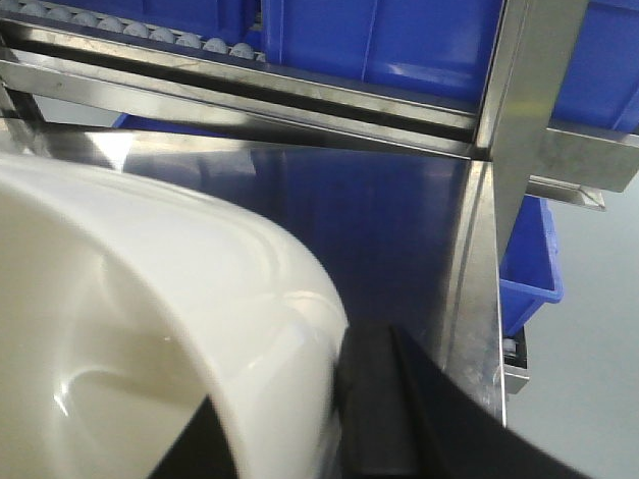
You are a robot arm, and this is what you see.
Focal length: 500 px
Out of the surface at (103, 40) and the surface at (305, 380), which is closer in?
The surface at (305, 380)
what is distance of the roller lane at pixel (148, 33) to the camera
Roughly 65.8 centimeters
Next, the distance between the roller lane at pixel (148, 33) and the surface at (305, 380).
Roughly 67.6 centimeters
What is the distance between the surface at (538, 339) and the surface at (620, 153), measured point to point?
Roughly 89.6 centimeters
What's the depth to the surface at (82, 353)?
Roughly 16.6 centimeters
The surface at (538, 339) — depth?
Roughly 136.8 centimeters
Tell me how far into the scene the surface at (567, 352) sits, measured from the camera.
Roughly 133.9 centimeters
